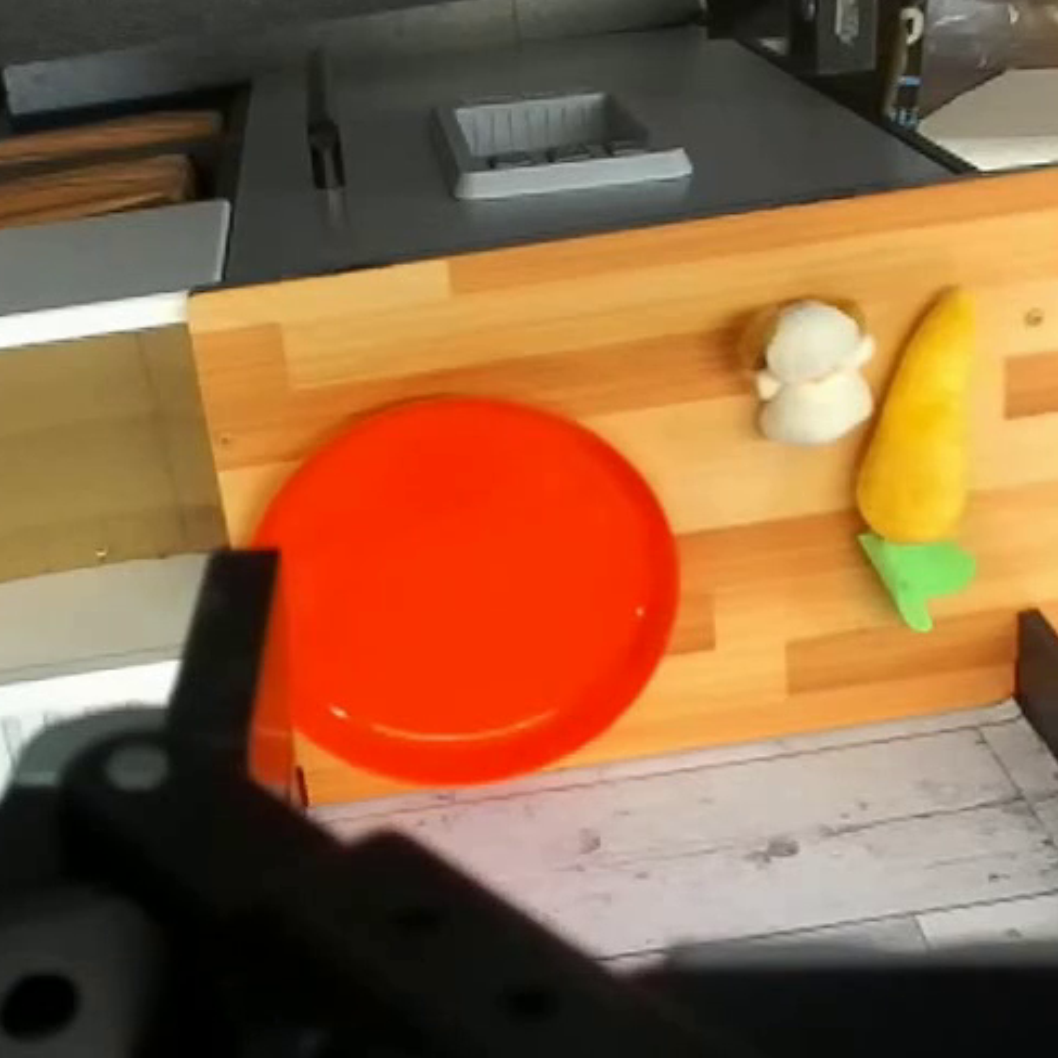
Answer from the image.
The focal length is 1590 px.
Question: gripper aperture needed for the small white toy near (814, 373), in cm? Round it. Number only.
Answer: 4

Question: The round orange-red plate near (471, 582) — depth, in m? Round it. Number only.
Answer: 0.69

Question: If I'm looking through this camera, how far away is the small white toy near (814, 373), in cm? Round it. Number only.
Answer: 63

